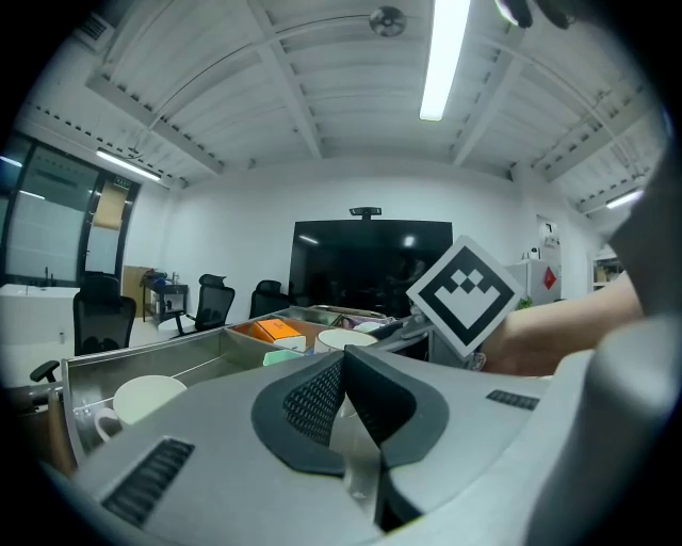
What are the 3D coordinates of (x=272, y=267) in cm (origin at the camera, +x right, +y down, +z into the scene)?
(-80.9, -3.9, 174.6)

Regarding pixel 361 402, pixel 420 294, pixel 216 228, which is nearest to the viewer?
pixel 361 402

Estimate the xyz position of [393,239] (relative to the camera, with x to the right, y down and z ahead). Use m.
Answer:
(0.351, -0.217, 1.084)

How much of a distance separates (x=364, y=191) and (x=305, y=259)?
103.3 centimetres

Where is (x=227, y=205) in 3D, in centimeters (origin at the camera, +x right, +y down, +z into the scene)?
(-166.4, -93.9, 193.3)

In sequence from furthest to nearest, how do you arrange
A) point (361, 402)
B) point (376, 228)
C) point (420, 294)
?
1. point (376, 228)
2. point (420, 294)
3. point (361, 402)

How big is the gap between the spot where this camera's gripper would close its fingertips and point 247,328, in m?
0.433

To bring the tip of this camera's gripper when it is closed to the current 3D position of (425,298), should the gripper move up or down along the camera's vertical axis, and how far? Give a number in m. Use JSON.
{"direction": "up", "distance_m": 0.034}

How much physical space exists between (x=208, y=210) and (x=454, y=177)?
11.286 ft

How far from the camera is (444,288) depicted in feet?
0.331

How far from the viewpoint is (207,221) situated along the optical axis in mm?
1973

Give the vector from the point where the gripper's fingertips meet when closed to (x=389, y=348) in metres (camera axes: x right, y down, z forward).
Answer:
(0.030, 0.011, 0.013)

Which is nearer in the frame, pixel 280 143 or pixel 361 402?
pixel 361 402

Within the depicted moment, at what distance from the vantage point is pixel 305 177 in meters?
1.780

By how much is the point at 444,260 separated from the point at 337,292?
108.5cm

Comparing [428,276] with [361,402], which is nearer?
[361,402]

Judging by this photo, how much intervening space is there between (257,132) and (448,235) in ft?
7.709

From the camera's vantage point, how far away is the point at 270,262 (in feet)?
5.756

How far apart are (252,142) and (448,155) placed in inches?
99.45

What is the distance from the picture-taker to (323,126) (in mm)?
1443

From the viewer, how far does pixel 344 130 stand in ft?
4.895

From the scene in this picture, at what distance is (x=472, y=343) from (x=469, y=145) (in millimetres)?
2106

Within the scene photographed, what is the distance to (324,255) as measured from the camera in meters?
1.215

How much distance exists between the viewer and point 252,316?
5.395 feet

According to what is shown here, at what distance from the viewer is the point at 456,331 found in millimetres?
91

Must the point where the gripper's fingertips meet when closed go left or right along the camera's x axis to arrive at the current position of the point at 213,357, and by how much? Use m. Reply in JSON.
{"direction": "left", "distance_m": 0.313}

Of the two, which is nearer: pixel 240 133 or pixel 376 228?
pixel 376 228
